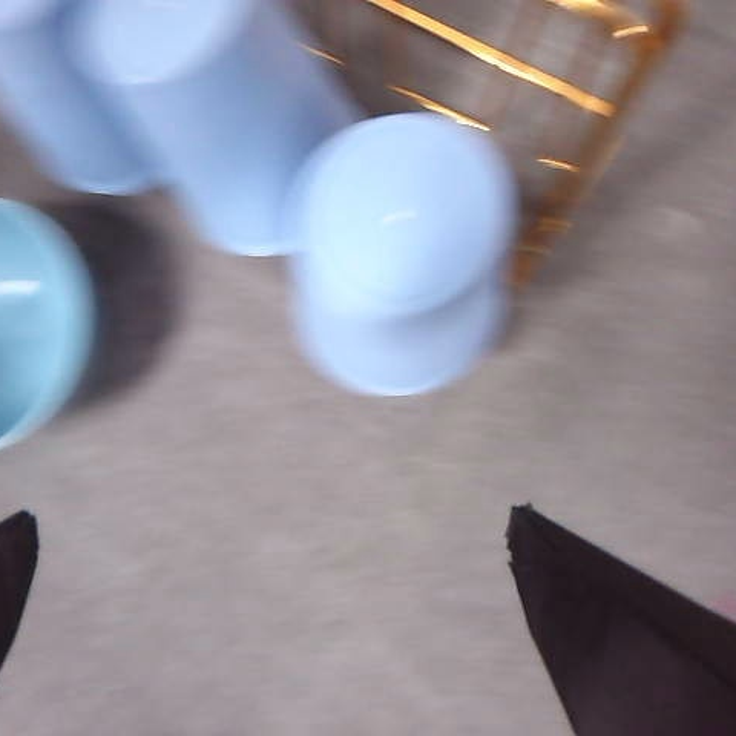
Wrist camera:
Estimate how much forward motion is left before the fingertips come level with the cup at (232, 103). 132 mm from the fingertips.
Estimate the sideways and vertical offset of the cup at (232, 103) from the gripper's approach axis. It's 14 mm to the left and 70 mm up.
